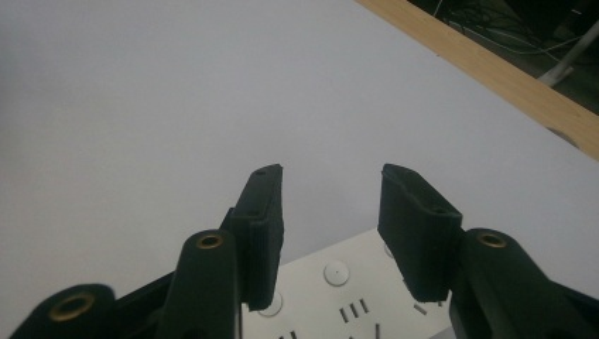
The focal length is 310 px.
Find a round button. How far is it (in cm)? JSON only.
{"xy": [336, 273], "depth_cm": 17.9}
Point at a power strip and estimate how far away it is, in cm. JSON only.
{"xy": [346, 290], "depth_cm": 17.5}
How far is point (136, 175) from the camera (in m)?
0.24
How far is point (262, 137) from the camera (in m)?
0.27
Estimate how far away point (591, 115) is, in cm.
34.5
